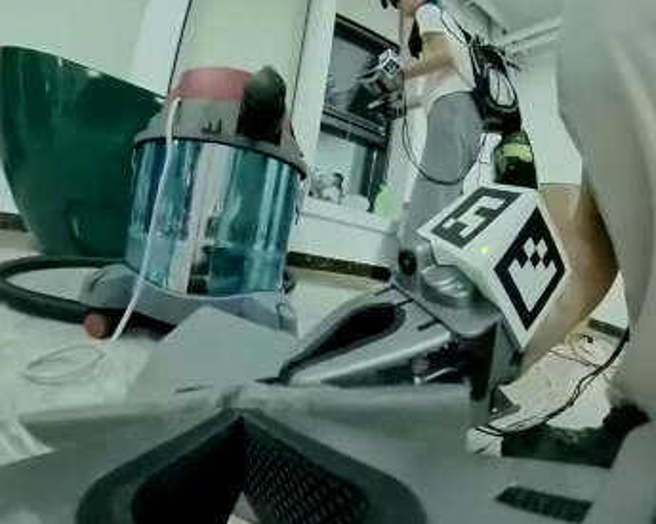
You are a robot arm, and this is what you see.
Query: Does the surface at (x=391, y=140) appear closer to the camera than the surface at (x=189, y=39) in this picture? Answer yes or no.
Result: No
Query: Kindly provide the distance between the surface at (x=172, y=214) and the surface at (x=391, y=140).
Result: The 3D distance between the surface at (x=172, y=214) and the surface at (x=391, y=140) comes to 225.9 centimetres.
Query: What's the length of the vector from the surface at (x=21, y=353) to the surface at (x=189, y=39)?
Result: The direct distance between the surface at (x=21, y=353) and the surface at (x=189, y=39) works out to 194.4 centimetres.
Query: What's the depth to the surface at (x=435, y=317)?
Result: Judging by eye, the surface at (x=435, y=317) is 18.2 centimetres from the camera.
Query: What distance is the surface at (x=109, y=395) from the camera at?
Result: The surface at (x=109, y=395) sits 23.4 centimetres from the camera.
